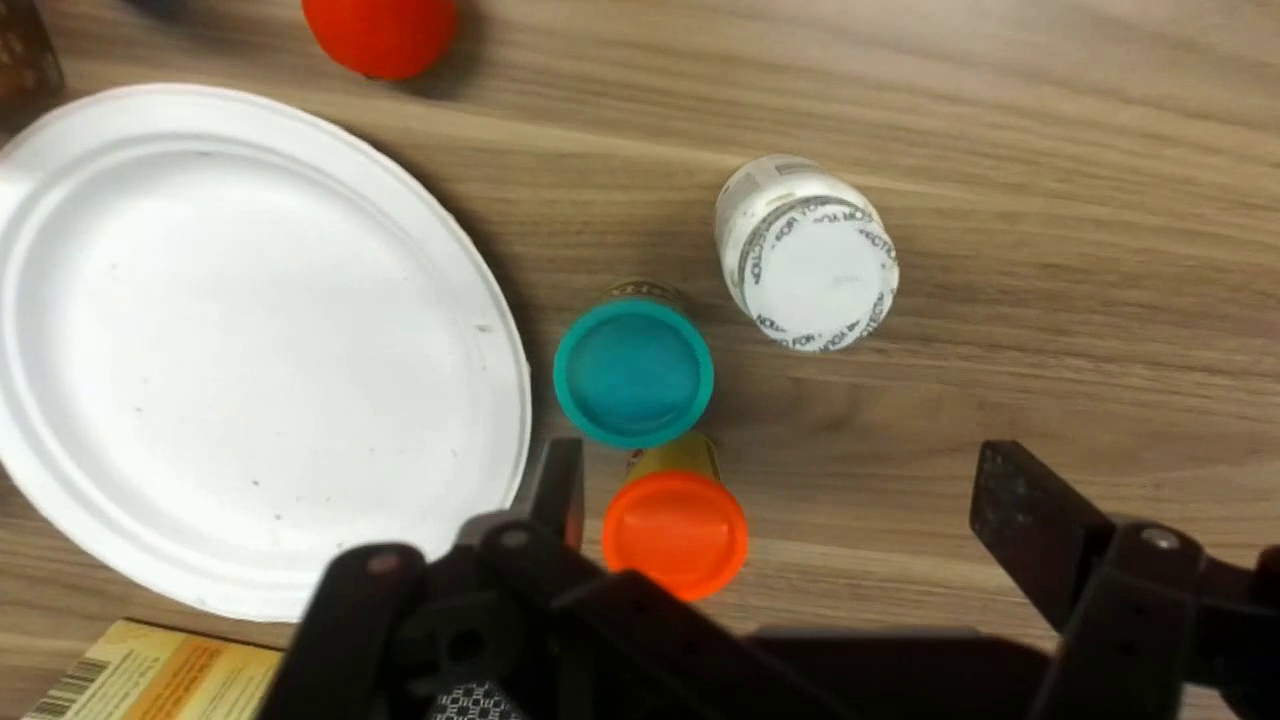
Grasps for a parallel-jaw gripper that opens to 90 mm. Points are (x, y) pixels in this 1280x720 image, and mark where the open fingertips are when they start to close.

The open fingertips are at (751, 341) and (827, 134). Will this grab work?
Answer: Yes

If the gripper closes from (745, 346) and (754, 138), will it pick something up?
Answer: Yes

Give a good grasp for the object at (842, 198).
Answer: [[707, 311], [894, 177]]

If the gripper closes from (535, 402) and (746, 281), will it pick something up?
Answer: No

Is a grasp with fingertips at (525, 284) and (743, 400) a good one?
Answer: Yes

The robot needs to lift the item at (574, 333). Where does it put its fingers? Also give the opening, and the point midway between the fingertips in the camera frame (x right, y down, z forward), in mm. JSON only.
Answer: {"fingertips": [[540, 330], [732, 363]], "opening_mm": 68, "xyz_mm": [-3, -6, 258]}

